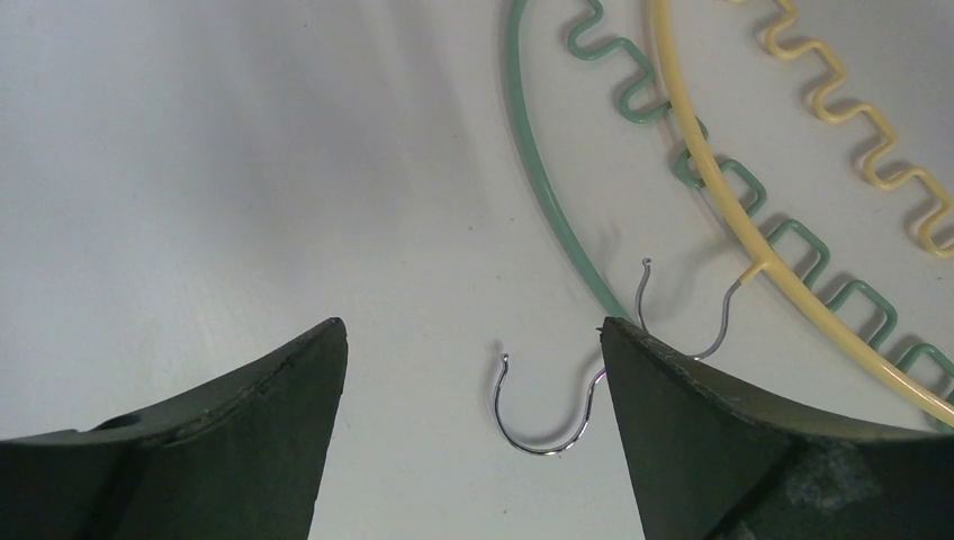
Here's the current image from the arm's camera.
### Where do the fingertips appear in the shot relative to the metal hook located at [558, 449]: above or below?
above

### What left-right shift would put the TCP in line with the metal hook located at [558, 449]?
4.1 centimeters right

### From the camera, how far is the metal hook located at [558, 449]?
approximately 24.1 centimeters

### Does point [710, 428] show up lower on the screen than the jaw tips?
yes

